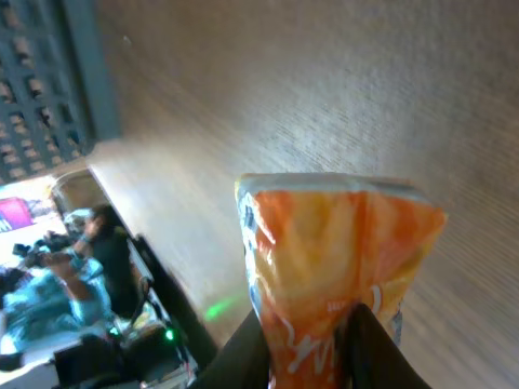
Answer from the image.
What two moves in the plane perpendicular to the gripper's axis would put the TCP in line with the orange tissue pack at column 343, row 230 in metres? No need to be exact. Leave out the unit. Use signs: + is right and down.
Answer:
[0.01, -0.03]
